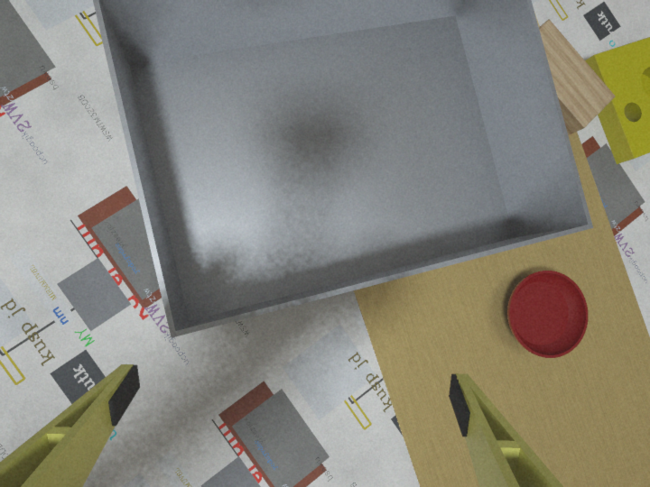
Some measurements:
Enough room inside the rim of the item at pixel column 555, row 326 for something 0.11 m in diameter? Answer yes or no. no
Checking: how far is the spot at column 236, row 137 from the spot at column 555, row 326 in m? approx. 0.27 m
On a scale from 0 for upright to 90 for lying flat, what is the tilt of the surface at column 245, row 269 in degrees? approx. 90°
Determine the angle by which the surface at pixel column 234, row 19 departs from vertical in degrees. approx. 0°
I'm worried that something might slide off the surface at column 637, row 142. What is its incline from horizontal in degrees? approx. 0°
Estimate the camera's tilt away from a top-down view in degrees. approx. 12°
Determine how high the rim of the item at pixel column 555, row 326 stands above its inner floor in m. approx. 0.01 m
